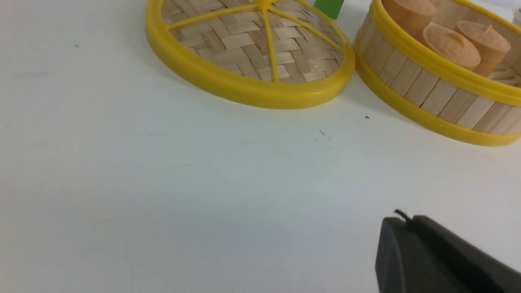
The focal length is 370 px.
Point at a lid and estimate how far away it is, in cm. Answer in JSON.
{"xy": [248, 45], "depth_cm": 34.6}
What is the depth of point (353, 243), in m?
0.25
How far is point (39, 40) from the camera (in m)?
0.32
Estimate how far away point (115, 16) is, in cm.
37.2
